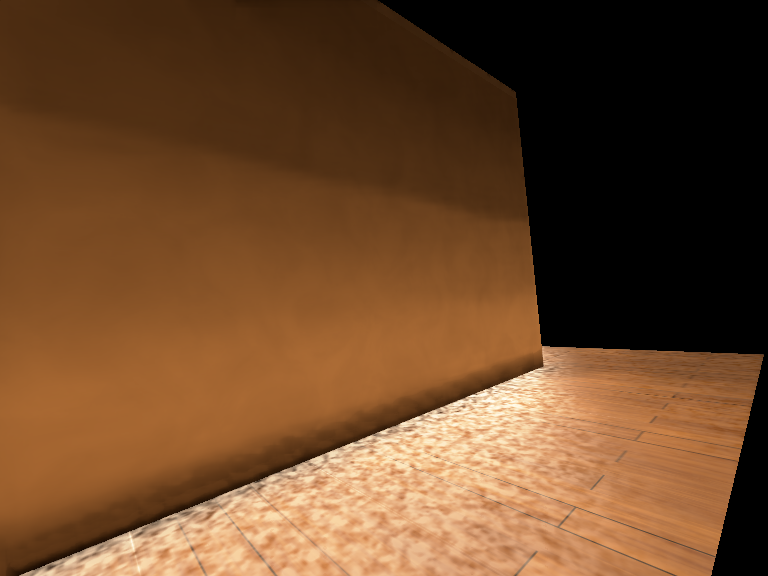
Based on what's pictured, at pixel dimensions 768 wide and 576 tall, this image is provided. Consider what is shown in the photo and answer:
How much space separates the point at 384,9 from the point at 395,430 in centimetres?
270.8

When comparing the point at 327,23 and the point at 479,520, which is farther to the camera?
the point at 327,23

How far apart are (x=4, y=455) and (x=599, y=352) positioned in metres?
4.51

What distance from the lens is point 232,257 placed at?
156.3cm

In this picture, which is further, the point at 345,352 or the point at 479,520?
the point at 345,352

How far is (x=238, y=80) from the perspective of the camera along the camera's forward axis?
1.65m

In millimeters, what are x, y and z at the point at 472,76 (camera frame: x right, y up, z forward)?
(757, 1810, 3008)

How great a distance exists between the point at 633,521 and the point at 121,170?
6.957 ft

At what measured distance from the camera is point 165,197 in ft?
4.63

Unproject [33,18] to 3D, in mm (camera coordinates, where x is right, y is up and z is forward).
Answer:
(-1196, 919, 1199)

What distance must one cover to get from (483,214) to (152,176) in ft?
7.66

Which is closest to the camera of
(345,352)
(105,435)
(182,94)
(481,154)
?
(105,435)

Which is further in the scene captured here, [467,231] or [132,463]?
[467,231]

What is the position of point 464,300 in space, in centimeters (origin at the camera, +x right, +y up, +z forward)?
(60.8, -9.4, 265.6)

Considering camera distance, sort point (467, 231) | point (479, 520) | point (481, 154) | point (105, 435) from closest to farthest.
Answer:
point (479, 520) < point (105, 435) < point (467, 231) < point (481, 154)

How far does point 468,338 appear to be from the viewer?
2648mm

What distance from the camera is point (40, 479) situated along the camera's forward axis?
111.4 cm

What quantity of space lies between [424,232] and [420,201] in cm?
21.6

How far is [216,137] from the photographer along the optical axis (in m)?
1.56

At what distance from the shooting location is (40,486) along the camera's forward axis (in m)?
1.11

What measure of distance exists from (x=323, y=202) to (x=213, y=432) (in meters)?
1.21

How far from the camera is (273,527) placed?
1.20 m

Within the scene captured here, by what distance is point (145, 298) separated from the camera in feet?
4.39
